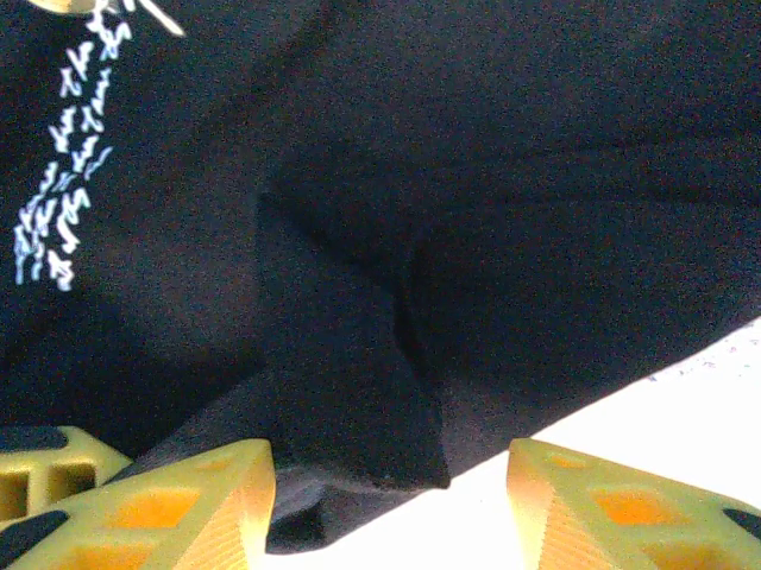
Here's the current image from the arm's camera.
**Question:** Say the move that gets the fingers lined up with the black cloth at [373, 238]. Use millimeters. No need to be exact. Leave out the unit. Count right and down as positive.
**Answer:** -4, -29

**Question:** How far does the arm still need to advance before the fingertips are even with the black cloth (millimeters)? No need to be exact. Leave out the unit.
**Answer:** 50

